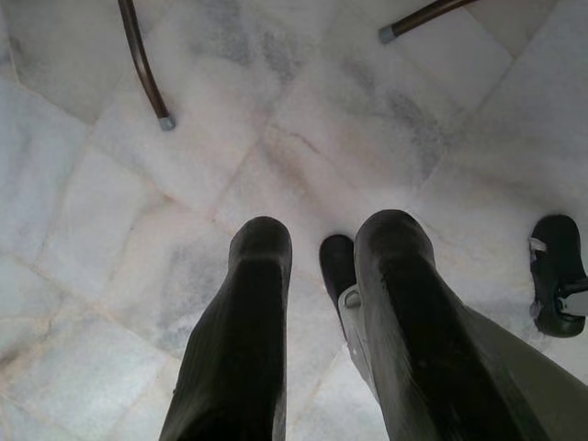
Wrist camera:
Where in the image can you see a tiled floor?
(138, 231)
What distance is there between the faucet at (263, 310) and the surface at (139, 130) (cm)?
Not in this picture.
